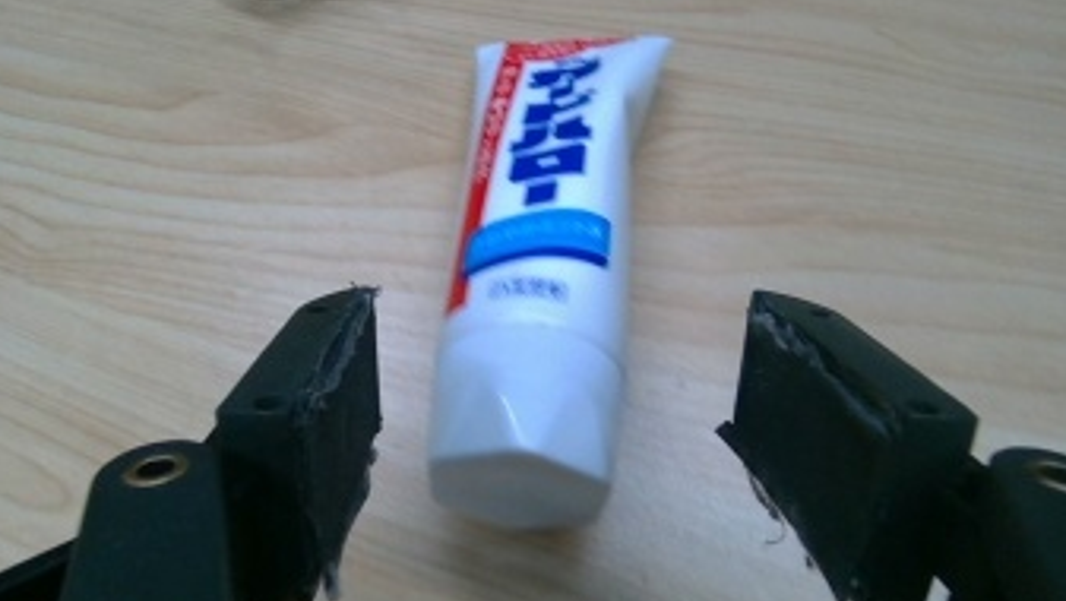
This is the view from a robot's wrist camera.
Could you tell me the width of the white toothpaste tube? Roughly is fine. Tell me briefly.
From the image, the width of the white toothpaste tube is estimated at 4cm.
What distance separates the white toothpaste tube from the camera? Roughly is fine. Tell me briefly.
The white toothpaste tube is at a depth of 14cm.
